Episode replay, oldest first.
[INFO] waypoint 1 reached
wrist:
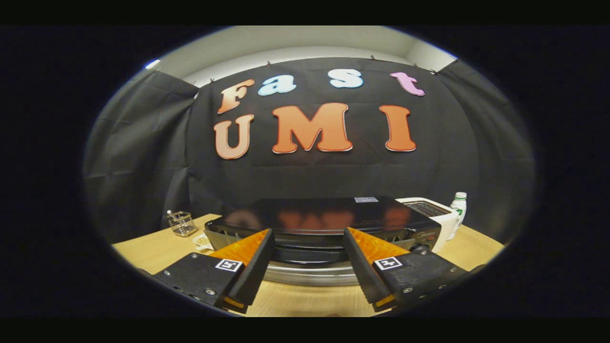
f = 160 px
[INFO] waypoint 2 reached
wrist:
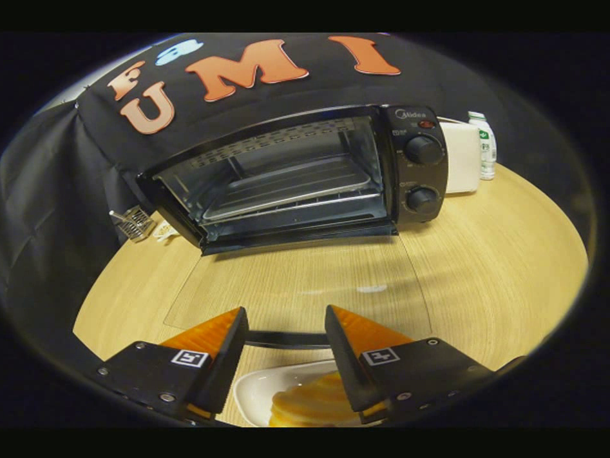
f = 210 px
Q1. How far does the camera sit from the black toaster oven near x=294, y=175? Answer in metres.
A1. around 0.318 m

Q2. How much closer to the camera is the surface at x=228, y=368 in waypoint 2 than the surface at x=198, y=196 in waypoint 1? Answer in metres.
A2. 0.868 m

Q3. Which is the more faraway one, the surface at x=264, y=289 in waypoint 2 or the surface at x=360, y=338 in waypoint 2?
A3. the surface at x=264, y=289 in waypoint 2

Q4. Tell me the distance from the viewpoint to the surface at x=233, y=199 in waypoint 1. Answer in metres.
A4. around 0.905 m

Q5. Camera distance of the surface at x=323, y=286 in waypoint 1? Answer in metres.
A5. around 0.215 m

